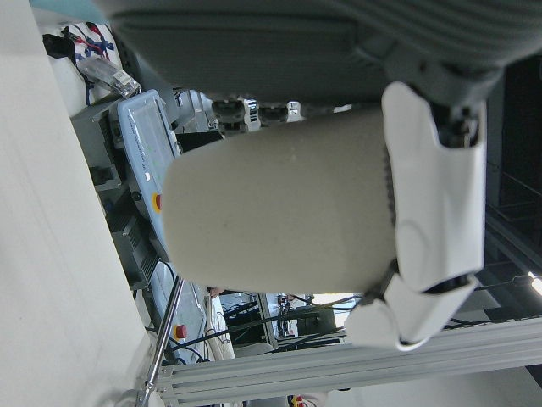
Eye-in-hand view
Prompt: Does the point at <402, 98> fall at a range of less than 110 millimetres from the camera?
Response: Yes.

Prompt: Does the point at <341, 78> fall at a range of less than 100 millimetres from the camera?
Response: Yes.

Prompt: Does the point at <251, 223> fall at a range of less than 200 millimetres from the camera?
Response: Yes.

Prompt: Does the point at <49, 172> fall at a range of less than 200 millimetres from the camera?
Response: No.

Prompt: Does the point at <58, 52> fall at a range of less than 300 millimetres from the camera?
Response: No.

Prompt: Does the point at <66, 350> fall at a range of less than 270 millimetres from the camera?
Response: No.

